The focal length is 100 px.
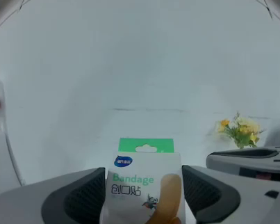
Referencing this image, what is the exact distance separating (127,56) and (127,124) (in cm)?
30.4

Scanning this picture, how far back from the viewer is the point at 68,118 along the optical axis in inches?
18.75

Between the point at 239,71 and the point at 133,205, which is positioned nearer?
the point at 133,205

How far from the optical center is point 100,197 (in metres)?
0.07

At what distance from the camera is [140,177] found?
77 millimetres

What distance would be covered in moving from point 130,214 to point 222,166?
0.11m

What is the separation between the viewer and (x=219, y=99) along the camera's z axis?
430mm

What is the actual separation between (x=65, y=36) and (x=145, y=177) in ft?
2.41

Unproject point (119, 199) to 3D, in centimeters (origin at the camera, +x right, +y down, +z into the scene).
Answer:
(-1.7, 6.9, 6.7)

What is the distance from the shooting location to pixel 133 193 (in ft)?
0.23

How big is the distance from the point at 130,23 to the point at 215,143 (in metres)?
0.72

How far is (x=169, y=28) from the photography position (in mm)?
419

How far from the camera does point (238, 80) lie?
0.41 m

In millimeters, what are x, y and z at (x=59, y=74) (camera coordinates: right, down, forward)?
(-420, -198, 465)

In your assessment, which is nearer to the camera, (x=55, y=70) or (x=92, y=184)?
(x=92, y=184)

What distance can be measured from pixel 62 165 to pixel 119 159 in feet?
2.15

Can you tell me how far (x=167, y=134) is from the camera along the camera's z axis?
454 mm

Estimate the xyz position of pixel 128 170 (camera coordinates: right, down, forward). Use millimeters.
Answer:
(-10, 49, 81)

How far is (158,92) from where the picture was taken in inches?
17.54

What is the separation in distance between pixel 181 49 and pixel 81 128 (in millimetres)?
599
